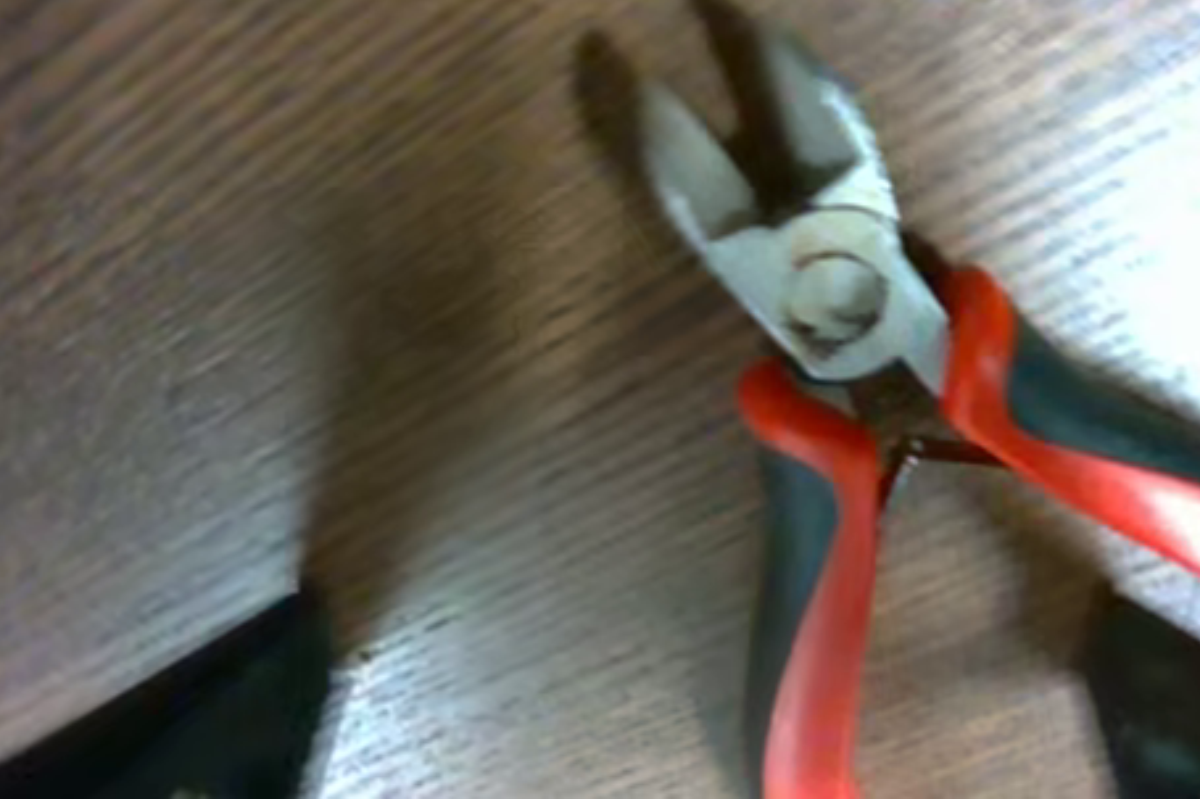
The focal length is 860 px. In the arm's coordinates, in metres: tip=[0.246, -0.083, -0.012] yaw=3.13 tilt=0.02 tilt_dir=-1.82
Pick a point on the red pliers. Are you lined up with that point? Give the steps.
Red pliers: pixel (803, 254)
Going straight down, the gripper lands at: (697, 626)
Offset right in the picture ≈ 0.008 m
Offset up in the picture ≈ 0.047 m
Picture right, in the arm's axes = (cos(yaw), sin(yaw)) = (cos(3.13), sin(3.13)) = (-1.000, 0.012)
Picture up, in the arm's axes = (-sin(yaw), cos(yaw)) = (-0.012, -1.000)
Move = offset right × picture right + offset up × picture up = 0.008 × (-1.000, 0.012) + 0.047 × (-0.012, -1.000) = (-0.009, -0.047) m
Goal = tip + move = (0.246, -0.083) + (-0.009, -0.047) = (0.237, -0.130) m
Distance to move = √((-0.009)² + (-0.047)²) = 0.048 m
Lined up (within 0.02 m)? 0.048 ≥ 0.02, so no
